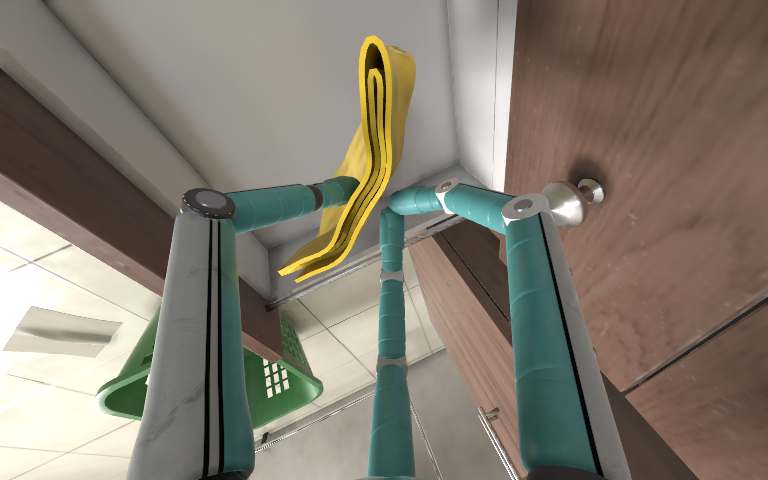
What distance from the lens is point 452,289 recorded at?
568 mm

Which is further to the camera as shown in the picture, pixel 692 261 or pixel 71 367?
pixel 71 367

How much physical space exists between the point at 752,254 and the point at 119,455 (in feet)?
7.061

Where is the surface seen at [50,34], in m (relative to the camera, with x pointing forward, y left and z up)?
(0.219, 0.259, 0.160)

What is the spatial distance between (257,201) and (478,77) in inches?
13.00

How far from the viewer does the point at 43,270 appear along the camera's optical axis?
0.676m

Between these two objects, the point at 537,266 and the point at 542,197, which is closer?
the point at 537,266

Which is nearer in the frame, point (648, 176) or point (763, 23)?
point (763, 23)

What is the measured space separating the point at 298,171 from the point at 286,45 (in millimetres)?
146

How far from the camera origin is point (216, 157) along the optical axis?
1.133 feet

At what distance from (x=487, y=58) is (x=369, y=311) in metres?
1.126

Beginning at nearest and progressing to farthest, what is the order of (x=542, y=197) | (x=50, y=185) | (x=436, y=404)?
(x=542, y=197) < (x=50, y=185) < (x=436, y=404)

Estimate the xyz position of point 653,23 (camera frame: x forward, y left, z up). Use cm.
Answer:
(12.5, -12.0, 9.6)

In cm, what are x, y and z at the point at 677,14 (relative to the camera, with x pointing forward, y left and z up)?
(11.7, -12.1, 9.3)

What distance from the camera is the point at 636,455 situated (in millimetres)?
281

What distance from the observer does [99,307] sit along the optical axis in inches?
31.23

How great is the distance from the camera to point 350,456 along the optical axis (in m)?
1.640

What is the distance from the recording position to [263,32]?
28.5 centimetres

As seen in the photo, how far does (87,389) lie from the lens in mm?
989

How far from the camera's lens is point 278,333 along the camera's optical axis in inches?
15.53

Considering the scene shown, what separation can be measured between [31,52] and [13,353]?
109.7 centimetres

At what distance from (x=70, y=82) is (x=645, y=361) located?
0.493 m

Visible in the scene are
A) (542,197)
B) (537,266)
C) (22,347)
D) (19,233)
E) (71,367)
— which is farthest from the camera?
(71,367)
